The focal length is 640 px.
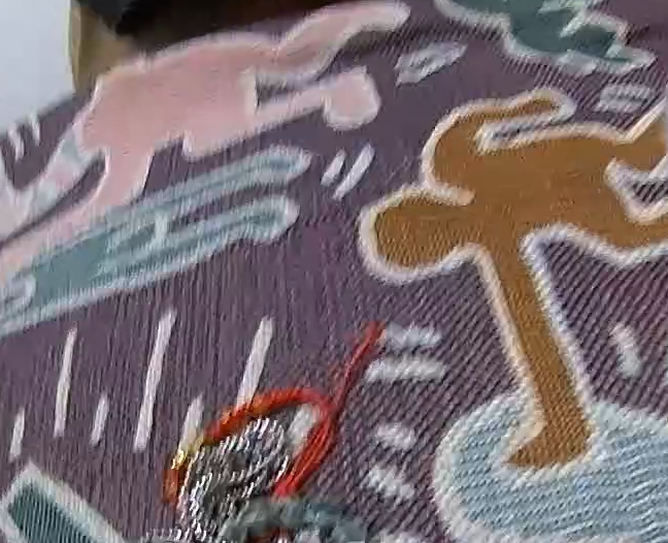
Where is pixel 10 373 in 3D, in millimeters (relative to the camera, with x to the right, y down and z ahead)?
(-147, 41, 260)

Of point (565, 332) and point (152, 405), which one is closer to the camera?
point (565, 332)

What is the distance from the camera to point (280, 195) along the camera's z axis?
28.7 cm

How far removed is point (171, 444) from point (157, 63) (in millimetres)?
268

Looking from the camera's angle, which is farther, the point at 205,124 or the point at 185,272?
the point at 205,124

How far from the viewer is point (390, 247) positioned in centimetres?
24.4

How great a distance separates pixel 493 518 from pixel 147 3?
513 millimetres

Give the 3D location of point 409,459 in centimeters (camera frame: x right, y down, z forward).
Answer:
(2.2, 5.5, 18.0)

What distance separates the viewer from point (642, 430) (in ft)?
0.540

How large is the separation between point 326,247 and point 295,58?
0.544 feet

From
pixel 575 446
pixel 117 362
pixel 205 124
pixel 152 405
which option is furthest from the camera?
pixel 205 124

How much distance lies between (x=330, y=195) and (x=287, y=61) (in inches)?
5.28

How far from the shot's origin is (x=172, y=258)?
0.278 metres

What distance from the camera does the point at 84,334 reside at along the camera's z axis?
260 millimetres

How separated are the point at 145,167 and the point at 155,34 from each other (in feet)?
0.851

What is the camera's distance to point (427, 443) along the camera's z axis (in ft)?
0.596

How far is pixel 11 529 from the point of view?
0.654 ft

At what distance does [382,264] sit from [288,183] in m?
0.076

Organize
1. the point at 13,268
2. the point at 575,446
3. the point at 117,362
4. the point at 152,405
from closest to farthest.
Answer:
the point at 575,446 < the point at 152,405 < the point at 117,362 < the point at 13,268

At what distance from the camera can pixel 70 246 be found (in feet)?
1.034

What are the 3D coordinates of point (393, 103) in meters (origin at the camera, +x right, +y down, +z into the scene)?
(0.030, -0.087, 0.319)

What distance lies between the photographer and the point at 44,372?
25.3 cm

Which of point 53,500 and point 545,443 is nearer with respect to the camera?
point 545,443
